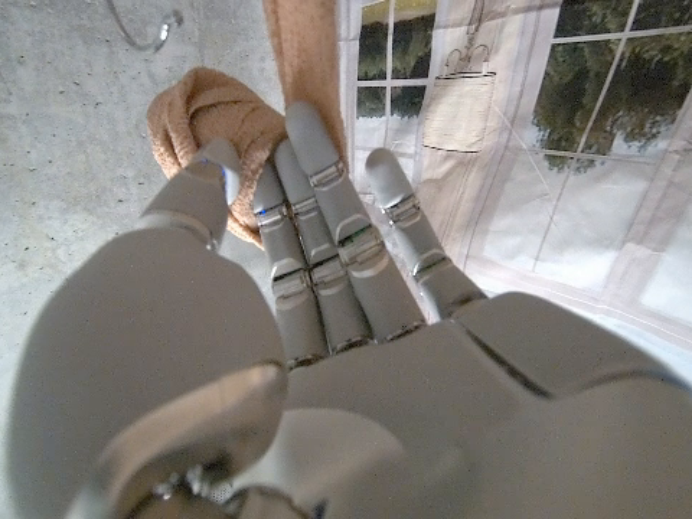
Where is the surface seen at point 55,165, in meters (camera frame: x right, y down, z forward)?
(-0.552, -0.165, 0.558)

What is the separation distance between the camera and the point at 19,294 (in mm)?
570

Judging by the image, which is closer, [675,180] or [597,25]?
[675,180]

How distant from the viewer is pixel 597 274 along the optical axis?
46.5 cm

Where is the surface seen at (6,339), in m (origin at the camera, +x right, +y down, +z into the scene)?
(-0.685, 0.148, 0.575)

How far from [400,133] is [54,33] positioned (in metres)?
0.64

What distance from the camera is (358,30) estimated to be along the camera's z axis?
0.68 m

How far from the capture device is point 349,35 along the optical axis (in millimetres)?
692

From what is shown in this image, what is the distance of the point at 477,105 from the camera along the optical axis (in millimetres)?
557

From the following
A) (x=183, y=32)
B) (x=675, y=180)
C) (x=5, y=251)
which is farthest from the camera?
(x=183, y=32)

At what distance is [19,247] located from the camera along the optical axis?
0.55m

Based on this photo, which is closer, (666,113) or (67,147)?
(666,113)

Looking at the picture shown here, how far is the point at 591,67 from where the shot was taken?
456mm

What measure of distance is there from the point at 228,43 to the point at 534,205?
72.7 cm

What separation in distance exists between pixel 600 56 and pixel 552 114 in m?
0.07

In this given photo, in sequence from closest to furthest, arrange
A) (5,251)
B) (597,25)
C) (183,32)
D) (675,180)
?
1. (675,180)
2. (597,25)
3. (5,251)
4. (183,32)

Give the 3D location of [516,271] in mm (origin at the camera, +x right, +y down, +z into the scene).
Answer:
(264, 19, 534)

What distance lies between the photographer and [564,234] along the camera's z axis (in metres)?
0.48

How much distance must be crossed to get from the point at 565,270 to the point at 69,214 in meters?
0.88

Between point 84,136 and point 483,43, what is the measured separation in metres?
0.73

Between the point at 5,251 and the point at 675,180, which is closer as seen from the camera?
the point at 675,180

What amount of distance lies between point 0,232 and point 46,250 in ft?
0.24

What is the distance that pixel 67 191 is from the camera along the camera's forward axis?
58.3 cm
